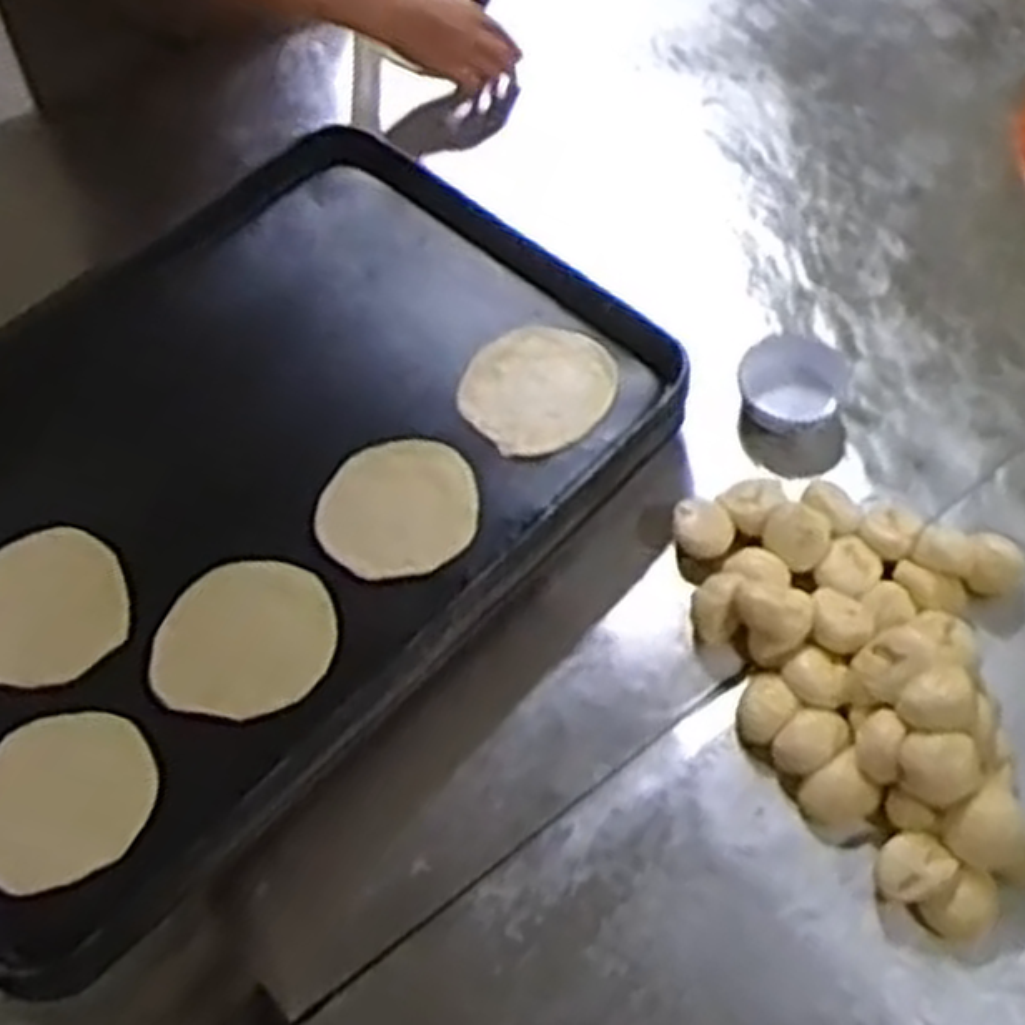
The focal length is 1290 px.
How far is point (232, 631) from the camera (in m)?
0.834
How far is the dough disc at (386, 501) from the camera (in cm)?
90.0
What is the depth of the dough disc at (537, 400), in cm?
96.1
